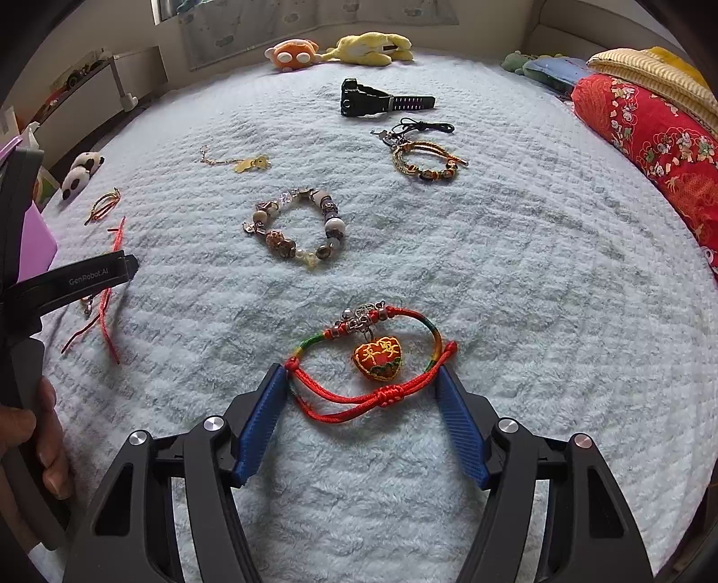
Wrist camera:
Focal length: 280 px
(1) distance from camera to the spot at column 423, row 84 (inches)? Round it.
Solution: 15 in.
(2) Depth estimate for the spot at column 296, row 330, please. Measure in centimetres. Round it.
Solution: 13 cm.
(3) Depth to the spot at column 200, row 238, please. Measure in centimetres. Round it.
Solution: 16 cm.
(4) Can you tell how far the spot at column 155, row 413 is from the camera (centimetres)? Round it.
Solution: 10 cm.
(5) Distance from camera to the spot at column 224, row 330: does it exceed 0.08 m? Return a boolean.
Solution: True
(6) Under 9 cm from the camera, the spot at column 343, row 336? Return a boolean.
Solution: False
